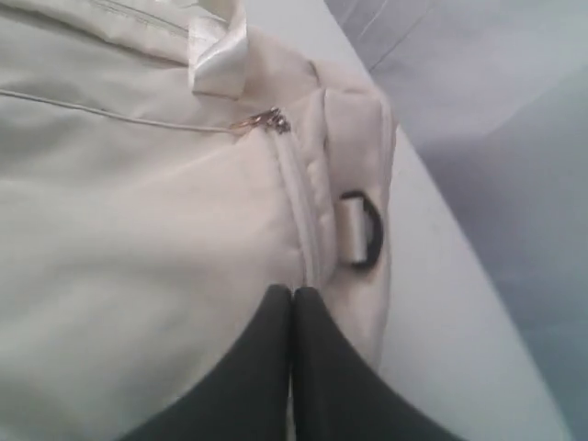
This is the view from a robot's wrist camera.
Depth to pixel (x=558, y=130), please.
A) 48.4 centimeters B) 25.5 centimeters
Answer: A
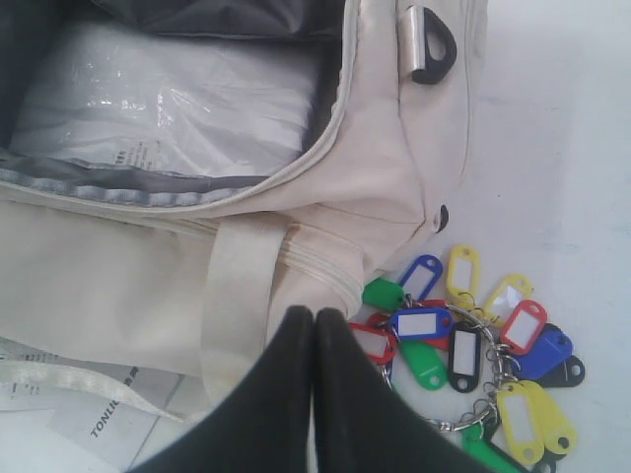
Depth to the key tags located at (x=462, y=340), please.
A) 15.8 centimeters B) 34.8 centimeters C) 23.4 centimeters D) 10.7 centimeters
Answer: B
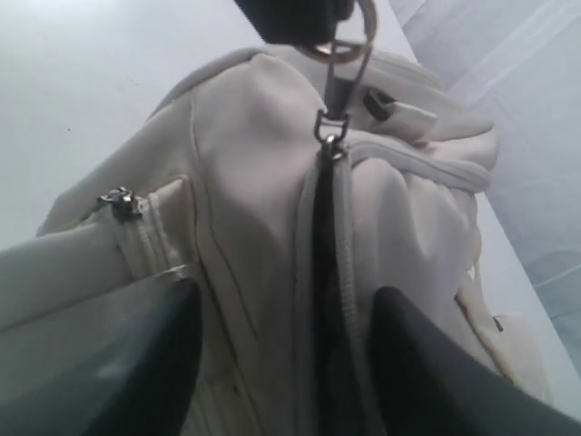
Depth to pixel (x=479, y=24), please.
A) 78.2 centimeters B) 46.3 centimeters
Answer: A
